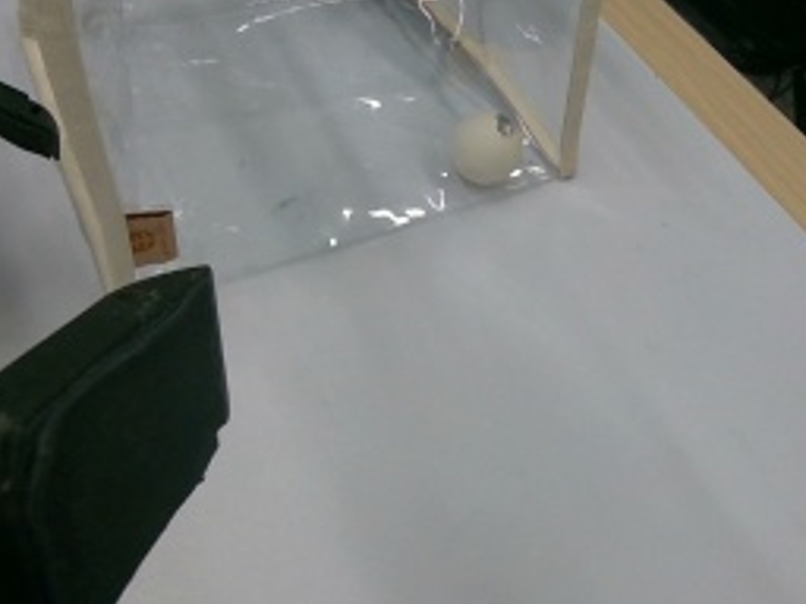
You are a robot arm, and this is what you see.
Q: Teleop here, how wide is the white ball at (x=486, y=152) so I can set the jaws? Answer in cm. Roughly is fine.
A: 4cm.
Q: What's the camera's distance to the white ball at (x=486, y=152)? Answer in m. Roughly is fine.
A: 0.37m.
